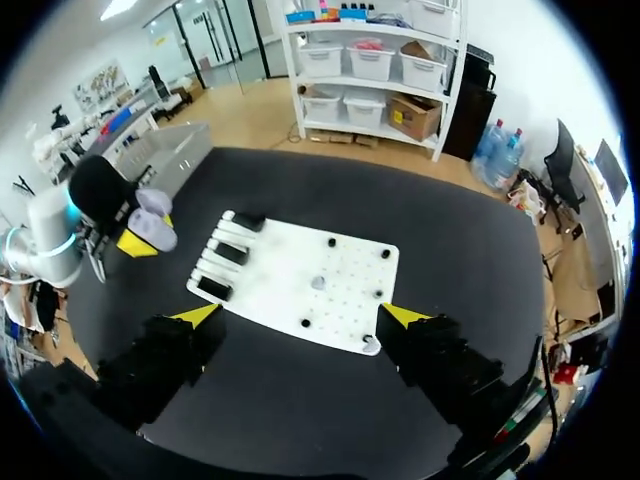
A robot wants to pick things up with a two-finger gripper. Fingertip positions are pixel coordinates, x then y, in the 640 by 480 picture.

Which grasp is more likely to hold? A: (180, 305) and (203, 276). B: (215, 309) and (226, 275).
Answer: B

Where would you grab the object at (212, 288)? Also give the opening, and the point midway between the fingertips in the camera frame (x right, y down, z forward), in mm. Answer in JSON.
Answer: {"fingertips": [[214, 305], [225, 279]], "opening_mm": 42, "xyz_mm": [-126, 84, 277]}

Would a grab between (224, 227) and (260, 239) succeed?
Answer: No

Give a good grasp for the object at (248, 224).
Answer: [[243, 239], [257, 212]]

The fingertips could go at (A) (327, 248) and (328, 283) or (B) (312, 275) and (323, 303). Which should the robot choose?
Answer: B

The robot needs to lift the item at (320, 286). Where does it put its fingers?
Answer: [[305, 291], [332, 285]]

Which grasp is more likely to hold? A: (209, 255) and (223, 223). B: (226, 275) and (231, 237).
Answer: B

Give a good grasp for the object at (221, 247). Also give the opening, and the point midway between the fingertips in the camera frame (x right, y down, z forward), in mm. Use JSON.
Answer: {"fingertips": [[229, 268], [241, 245]], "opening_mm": 41, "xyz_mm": [-109, 36, 306]}

